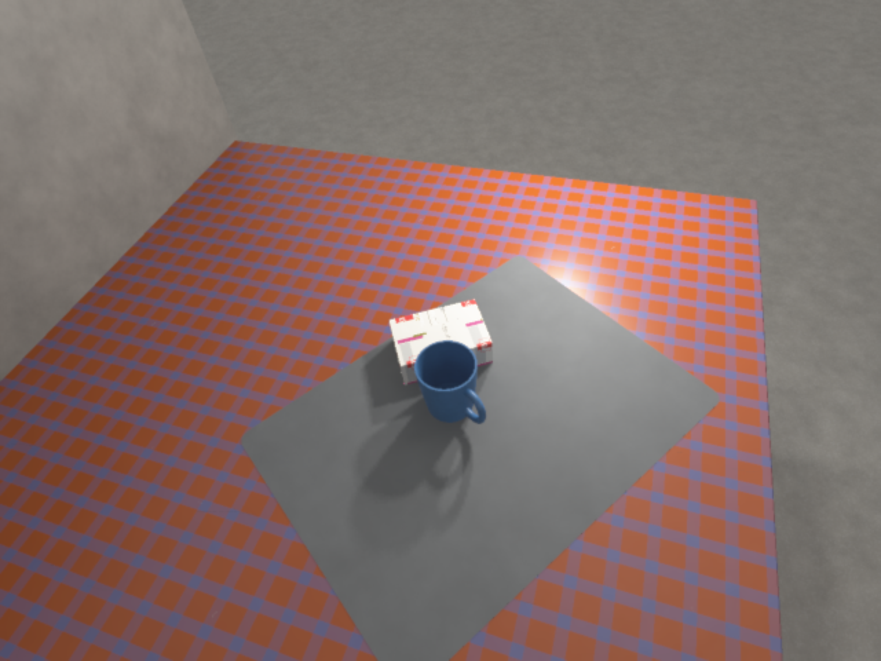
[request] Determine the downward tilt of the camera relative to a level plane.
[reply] 50 degrees
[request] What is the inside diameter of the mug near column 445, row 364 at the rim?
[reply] 73 millimeters
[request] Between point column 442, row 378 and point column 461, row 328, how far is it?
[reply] 75 millimeters
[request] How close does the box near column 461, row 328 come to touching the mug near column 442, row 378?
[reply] 9 millimeters
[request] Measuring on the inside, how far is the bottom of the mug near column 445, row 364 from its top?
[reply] 82 millimeters
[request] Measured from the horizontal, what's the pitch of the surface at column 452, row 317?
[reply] 0 degrees
